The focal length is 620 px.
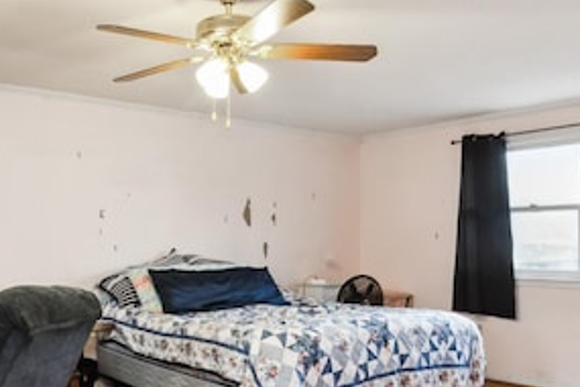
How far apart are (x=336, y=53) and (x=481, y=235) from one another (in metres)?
3.31

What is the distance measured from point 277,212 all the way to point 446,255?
1584mm

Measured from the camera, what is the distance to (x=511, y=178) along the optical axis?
19.0 ft

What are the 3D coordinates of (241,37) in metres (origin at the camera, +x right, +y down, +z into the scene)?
(-0.23, -0.65, 2.78)

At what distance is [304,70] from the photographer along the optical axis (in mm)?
4231

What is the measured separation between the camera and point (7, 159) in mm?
4143

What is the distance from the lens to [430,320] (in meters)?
4.02

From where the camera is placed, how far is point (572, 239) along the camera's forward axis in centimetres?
544

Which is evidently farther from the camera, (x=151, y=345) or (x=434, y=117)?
(x=434, y=117)

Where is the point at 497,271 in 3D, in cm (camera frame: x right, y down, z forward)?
(170, 70, 563)

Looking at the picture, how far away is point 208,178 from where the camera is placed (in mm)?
5412

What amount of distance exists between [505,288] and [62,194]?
372cm

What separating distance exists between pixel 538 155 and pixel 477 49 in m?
2.00

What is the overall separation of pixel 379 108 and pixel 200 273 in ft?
6.87

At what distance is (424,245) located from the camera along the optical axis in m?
6.24

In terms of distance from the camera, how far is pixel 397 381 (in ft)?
12.0

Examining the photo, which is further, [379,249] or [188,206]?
[379,249]

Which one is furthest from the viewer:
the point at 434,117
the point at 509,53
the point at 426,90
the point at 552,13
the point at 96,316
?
the point at 434,117

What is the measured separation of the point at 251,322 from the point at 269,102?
215 centimetres

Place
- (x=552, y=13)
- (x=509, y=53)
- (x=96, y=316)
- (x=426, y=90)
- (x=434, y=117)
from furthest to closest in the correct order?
(x=434, y=117)
(x=426, y=90)
(x=509, y=53)
(x=552, y=13)
(x=96, y=316)

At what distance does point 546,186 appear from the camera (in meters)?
5.63

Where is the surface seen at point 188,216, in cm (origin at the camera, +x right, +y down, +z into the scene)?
(-87, 20, 521)

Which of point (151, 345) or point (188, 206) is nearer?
point (151, 345)
